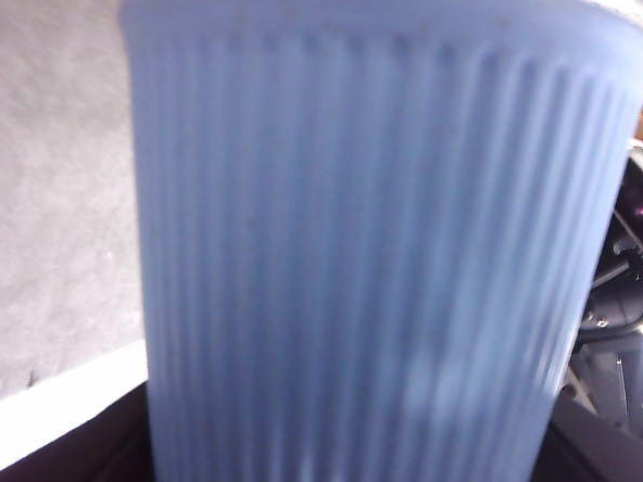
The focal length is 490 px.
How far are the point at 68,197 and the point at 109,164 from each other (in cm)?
2.4

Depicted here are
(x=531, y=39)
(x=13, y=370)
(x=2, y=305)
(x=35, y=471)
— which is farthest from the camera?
(x=13, y=370)

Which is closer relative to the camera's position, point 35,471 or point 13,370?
point 35,471

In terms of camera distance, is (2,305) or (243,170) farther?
(2,305)

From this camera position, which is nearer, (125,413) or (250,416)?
(250,416)

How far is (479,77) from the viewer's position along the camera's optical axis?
5.0cm

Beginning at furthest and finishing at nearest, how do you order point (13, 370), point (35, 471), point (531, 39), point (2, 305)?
1. point (13, 370)
2. point (2, 305)
3. point (35, 471)
4. point (531, 39)

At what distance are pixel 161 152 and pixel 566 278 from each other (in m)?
0.053

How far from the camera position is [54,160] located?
21.0cm

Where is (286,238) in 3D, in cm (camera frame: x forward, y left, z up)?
(5.6, 0.4, 0.0)

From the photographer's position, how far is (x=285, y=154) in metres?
0.053

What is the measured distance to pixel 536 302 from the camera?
0.061 meters

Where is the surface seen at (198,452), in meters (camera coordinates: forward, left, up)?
(0.069, 0.017, -0.029)

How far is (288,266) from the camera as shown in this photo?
0.056 meters

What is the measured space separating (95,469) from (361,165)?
58 mm

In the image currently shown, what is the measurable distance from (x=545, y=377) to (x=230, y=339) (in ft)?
0.142

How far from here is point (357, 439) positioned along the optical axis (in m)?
0.062

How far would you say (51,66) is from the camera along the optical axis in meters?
0.191

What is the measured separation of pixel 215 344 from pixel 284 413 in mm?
12

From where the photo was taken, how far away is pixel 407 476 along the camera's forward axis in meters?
0.064

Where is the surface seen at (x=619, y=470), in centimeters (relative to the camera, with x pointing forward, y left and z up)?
(6.9, -4.3, -3.3)

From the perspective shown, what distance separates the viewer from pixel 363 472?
63 millimetres

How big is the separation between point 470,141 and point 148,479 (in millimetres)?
68
